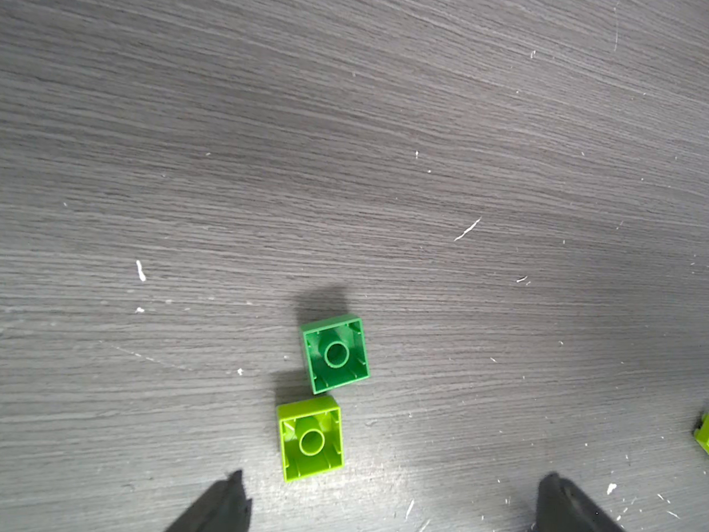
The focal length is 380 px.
**Question:** how far forward along the gripper's axis is the lime square lego brick located at (311, 436) relative to the finger tips
Use cm. Round it.
**Answer:** about 9cm

**Question:** gripper has to go right for the lime square lego brick located at (311, 436)? Reply YES or NO.
**Answer:** NO

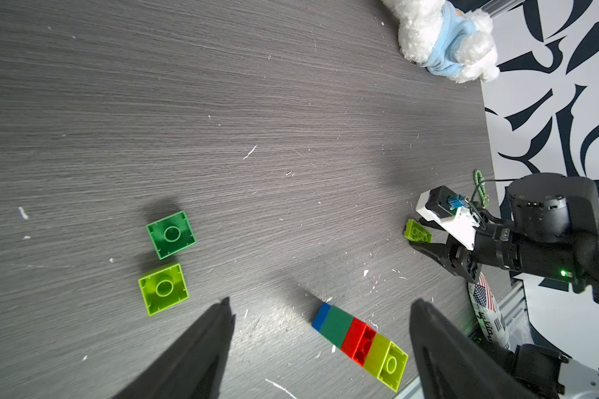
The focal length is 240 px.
**Question:** how far forward along the gripper's axis is the lime oblong brick located at (386, 359) relative to the finger tips
Use cm. Round it.
**Answer:** about 7cm

**Question:** gripper has to go right for the lime oblong brick located at (386, 359)? Reply YES or NO.
**Answer:** YES

